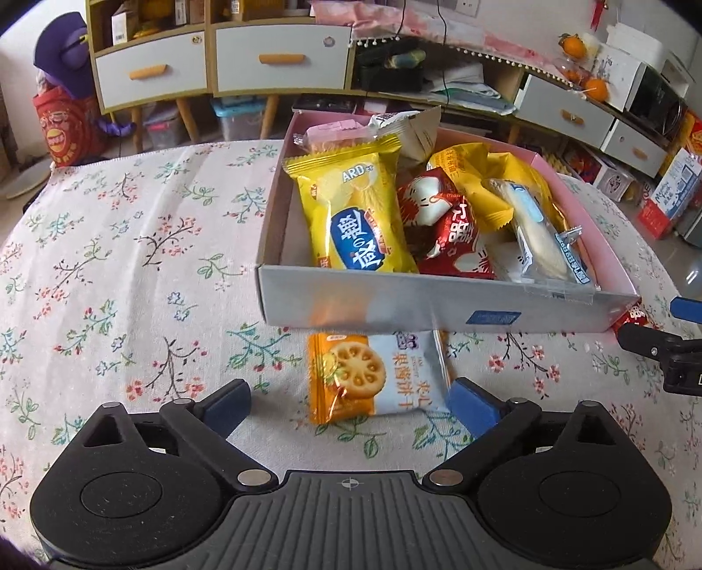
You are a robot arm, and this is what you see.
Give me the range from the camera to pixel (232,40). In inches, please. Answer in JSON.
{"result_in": 23.5}
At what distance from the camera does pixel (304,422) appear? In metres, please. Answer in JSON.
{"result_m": 0.144}
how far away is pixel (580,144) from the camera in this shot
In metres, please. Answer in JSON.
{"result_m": 1.080}
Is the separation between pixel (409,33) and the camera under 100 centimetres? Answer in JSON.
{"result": true}
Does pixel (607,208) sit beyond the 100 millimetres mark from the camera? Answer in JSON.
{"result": true}
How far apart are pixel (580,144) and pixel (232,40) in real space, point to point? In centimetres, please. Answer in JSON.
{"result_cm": 142.0}
